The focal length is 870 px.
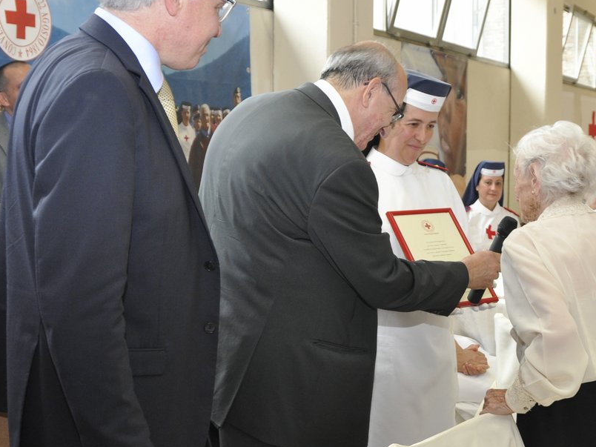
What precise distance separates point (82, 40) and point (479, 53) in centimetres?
807

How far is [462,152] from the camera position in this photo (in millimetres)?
8224

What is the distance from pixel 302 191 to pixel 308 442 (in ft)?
1.91

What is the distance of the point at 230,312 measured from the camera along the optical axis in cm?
204

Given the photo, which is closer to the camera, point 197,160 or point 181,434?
point 181,434

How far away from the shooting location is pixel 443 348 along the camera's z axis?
3.06 m

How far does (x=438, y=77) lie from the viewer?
25.6 feet

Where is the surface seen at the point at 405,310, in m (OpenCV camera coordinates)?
(0.26, 0.21, 2.08)

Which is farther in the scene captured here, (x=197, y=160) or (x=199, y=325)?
(x=197, y=160)

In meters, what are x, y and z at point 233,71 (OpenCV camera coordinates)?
(-0.40, -0.95, 5.57)

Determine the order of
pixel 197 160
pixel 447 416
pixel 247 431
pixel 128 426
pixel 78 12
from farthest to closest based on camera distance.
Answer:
pixel 197 160 > pixel 78 12 > pixel 447 416 > pixel 247 431 > pixel 128 426

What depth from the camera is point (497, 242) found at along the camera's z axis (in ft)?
9.65

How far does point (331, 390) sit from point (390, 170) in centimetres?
150

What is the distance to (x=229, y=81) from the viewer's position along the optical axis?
18.2ft

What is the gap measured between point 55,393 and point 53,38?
312 cm

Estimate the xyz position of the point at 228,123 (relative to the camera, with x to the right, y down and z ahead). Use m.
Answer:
(-0.17, -0.25, 2.24)

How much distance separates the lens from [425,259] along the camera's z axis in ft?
8.38

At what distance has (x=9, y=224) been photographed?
1628 mm

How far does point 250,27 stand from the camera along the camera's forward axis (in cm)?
579

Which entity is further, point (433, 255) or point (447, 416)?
point (447, 416)

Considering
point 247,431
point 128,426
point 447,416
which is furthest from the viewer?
point 447,416

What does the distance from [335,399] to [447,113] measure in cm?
614

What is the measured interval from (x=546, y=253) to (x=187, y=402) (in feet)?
3.22
